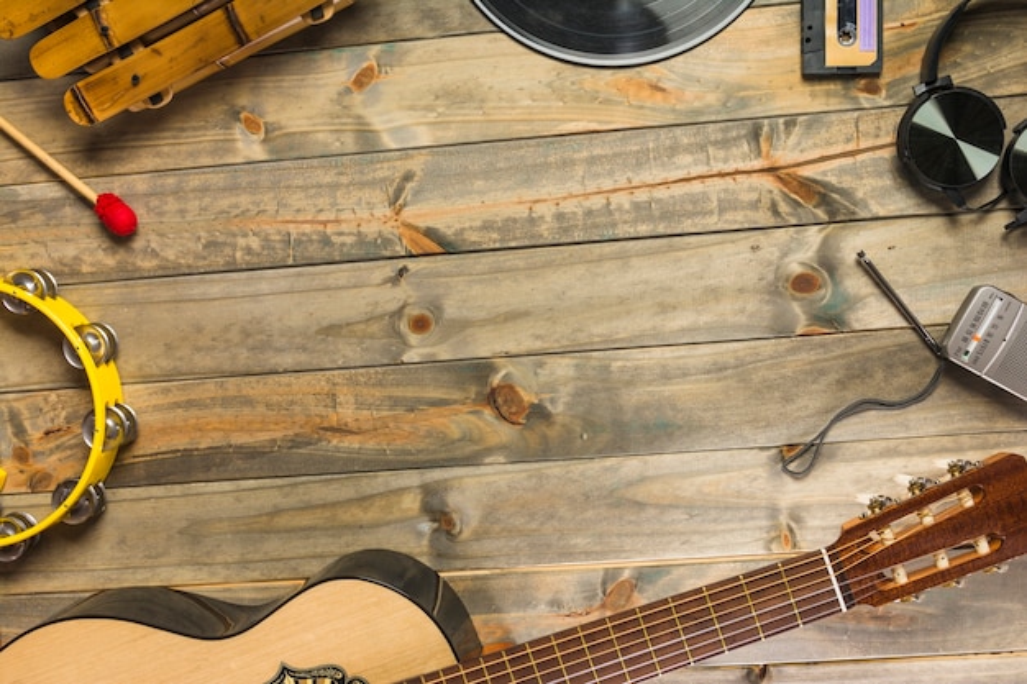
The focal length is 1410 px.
Measured from the camera, the radio antenna is 46.1 in away.
The distance between the lens and the headphone ear cup at pixel x=952, y=138 is 45.0 in.
The estimated depth of point x=568, y=538 from the camera is 46.8 in.
The fret at pixel x=812, y=588 has a depth from the camera of 42.2 in.
A straight line from the fret at pixel x=812, y=588 to point x=481, y=271 would be 14.8 in long.
The distance between the lens and point x=958, y=54 is 46.2 in.
The distance from the camera to point x=481, y=271 comes out to 46.8 in.
